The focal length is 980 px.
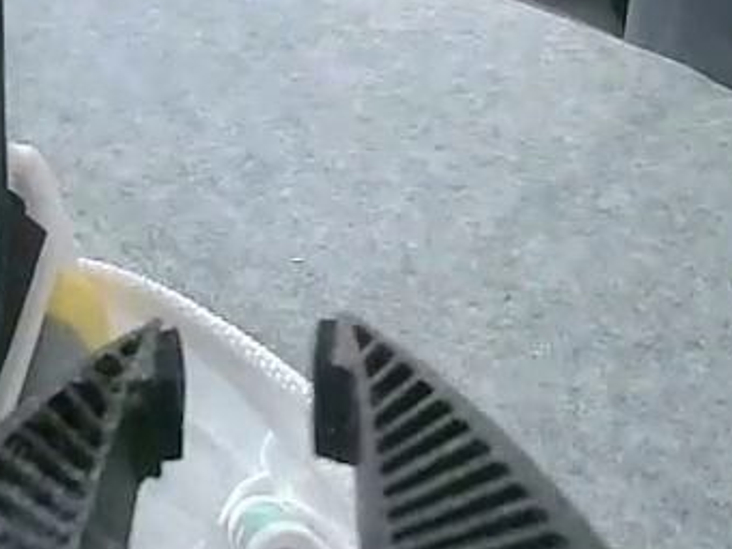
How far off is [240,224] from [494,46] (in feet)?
0.66

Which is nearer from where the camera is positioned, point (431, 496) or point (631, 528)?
point (431, 496)

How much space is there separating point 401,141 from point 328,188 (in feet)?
0.17

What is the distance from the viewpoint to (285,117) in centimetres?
52.8

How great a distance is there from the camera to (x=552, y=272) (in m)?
0.45

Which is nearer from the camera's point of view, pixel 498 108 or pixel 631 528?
pixel 631 528

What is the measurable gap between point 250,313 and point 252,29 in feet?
0.76

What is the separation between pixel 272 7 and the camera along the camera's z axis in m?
0.61

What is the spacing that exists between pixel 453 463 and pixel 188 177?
0.41 m

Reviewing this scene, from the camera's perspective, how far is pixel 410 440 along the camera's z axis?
0.11 meters

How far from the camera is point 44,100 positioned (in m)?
0.55

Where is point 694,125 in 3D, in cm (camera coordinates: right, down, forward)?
(16.6, -7.6, 51.5)

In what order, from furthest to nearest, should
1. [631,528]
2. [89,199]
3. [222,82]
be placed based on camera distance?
[222,82]
[89,199]
[631,528]

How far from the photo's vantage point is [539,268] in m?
0.45

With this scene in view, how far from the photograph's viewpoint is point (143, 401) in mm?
122

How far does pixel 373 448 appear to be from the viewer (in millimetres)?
109

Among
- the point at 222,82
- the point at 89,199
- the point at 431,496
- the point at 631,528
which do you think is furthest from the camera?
the point at 222,82

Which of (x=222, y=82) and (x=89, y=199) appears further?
(x=222, y=82)

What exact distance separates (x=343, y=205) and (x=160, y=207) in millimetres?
91

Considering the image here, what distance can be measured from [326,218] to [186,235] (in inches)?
2.68

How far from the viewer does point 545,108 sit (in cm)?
52.8

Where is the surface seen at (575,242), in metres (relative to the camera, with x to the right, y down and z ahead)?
(0.095, -0.015, 0.459)

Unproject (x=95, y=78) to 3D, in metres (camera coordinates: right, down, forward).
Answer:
(-0.158, -0.115, 0.559)
